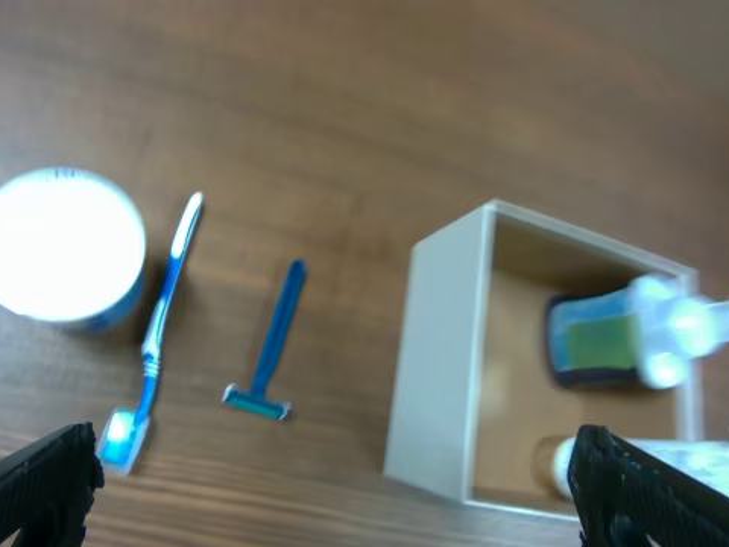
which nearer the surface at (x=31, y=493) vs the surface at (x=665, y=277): surface at (x=31, y=493)
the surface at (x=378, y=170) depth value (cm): 42
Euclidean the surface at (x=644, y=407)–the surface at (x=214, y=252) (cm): 35
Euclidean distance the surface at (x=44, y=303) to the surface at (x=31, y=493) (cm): 20
